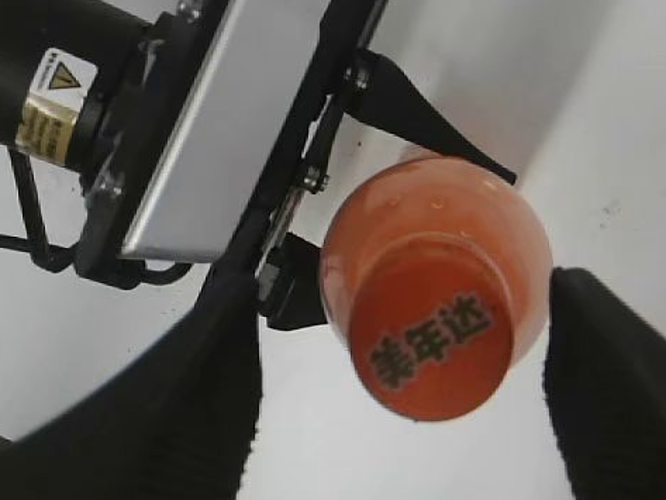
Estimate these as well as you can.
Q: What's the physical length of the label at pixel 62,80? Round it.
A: About 3 cm
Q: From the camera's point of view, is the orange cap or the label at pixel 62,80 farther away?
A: The label
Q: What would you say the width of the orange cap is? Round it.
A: About 3 cm
